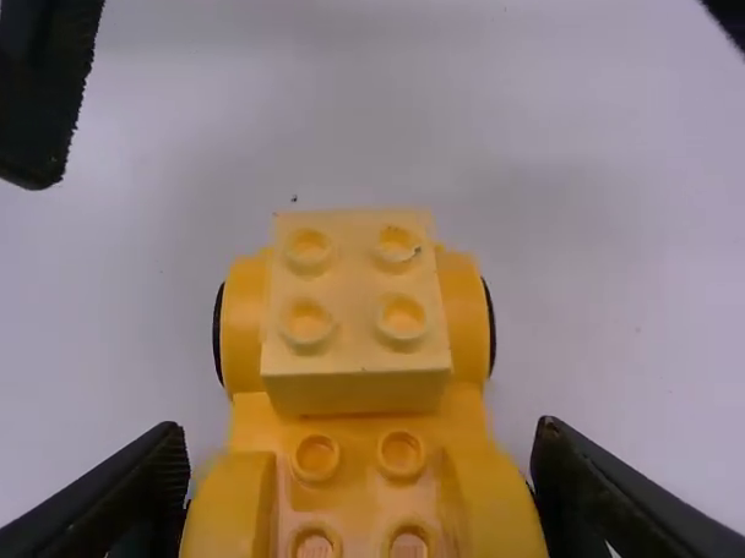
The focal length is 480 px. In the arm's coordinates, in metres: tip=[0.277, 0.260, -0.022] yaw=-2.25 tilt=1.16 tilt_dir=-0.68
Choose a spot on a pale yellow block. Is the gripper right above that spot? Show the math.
Pale yellow block: at (355, 302)
Going straight down, the gripper lands at: (357, 445)
Error right in the image ≈ 0.000 m
Error up in the image ≈ 0.016 m
Image right, in the arm's axes = (cos(yaw), sin(yaw)) = (cos(-2.25), sin(-2.25)) = (-0.628, -0.778)
Image up, in the arm's axes = (-sin(yaw), cos(yaw)) = (0.778, -0.628)
Move = error right · image right + error up · image up = 0.000 · (-0.628, -0.778) + 0.016 · (0.778, -0.628) = (0.012, -0.010) m
New position = tip + move = (0.277, 0.260) + (0.012, -0.010) = (0.289, 0.250) m
Length of the move = √(0.012² + (-0.010)²) = 0.016 m
Lined up (within 0.02 m)? 0.016 < 0.02, so yes
